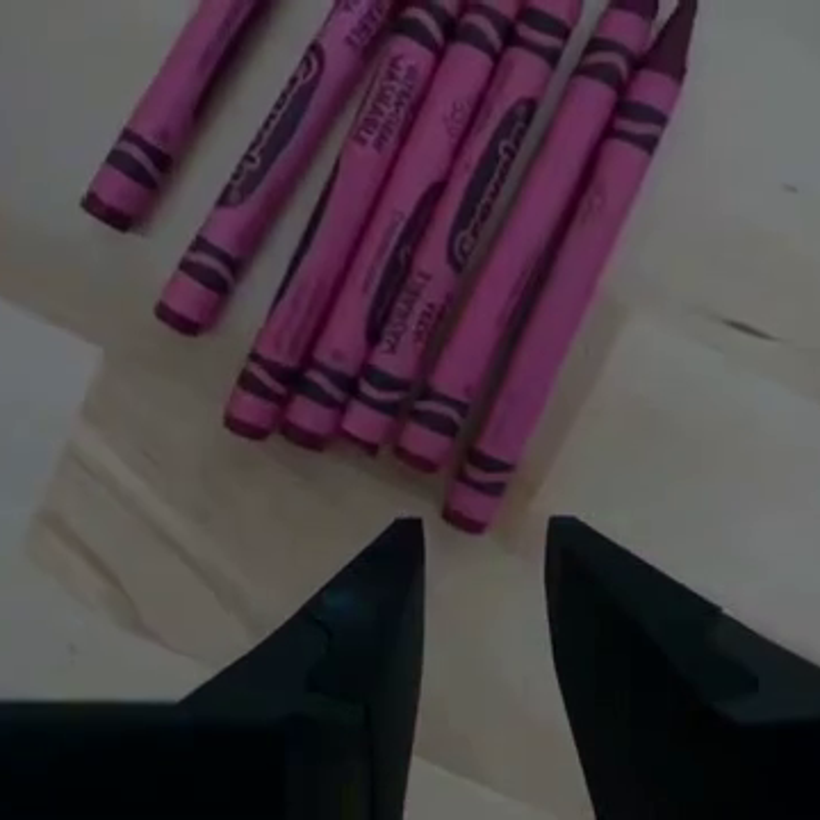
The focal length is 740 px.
Counting sideways only, which of the magenta-pink crayon located at [506, 283] or the magenta crayon located at [338, 53] sits farther from the right side of the frame? The magenta crayon
Suppose the image is mirrored top-to-bottom; is the magenta crayon located at [338, 53] then positioned lower in it than the magenta-pink crayon located at [506, 283]? Yes
